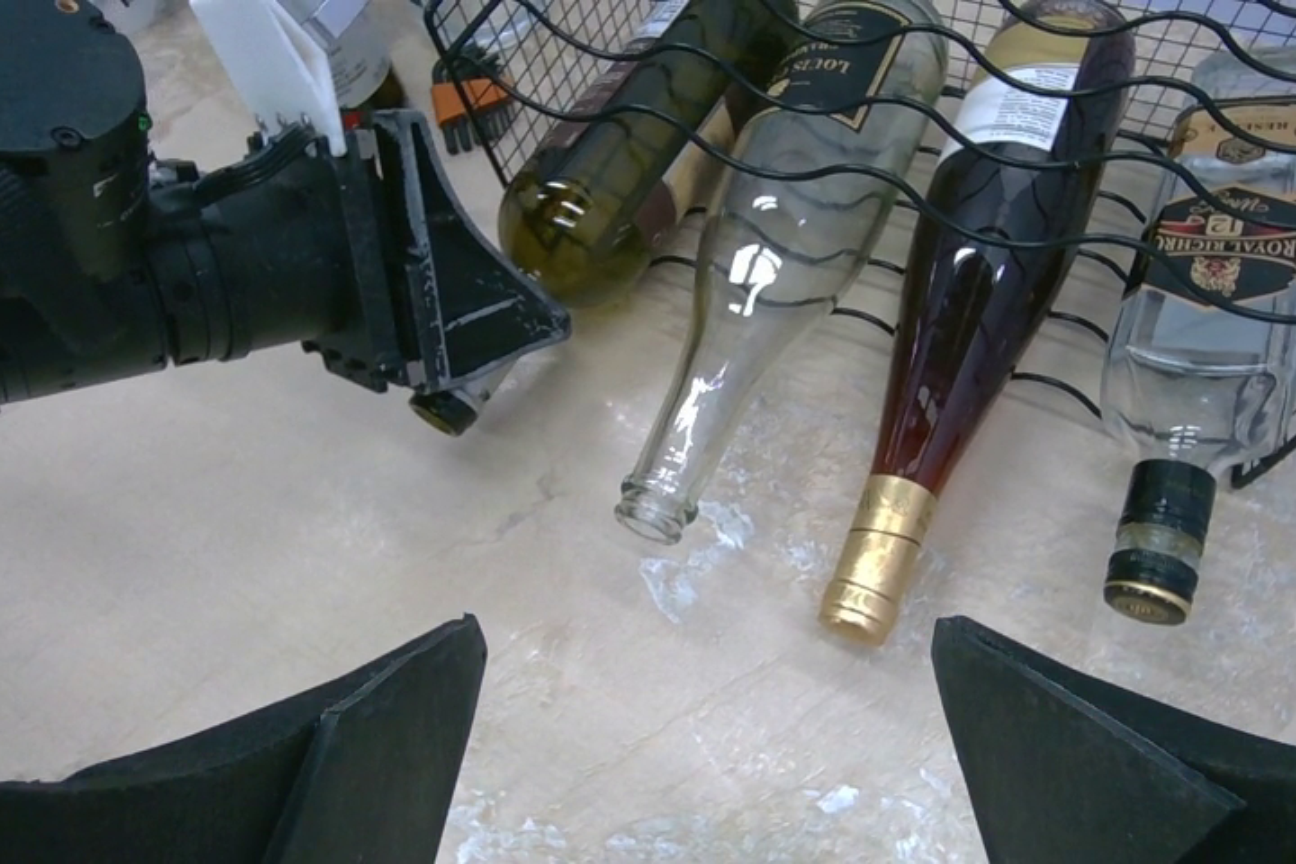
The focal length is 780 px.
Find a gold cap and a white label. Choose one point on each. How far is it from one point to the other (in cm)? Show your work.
Gold cap: pixel (861, 602), depth ≈ 29.8 cm
White label: pixel (1010, 116), depth ≈ 34.7 cm
Difference in the image plane ≈ 22.0 cm
Depth difference = 34.7 − 29.8 = 4.9 cm
Distance = √(difference in the image plane² + depth difference²) = √(22.0² + 4.9²) = 22.5 cm
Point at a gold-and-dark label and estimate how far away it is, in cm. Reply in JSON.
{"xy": [1237, 256], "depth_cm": 30.5}
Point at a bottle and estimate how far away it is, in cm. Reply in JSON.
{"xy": [792, 233], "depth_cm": 34.2}
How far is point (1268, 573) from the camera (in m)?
0.333
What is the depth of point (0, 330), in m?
0.204
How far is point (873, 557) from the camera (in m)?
0.302
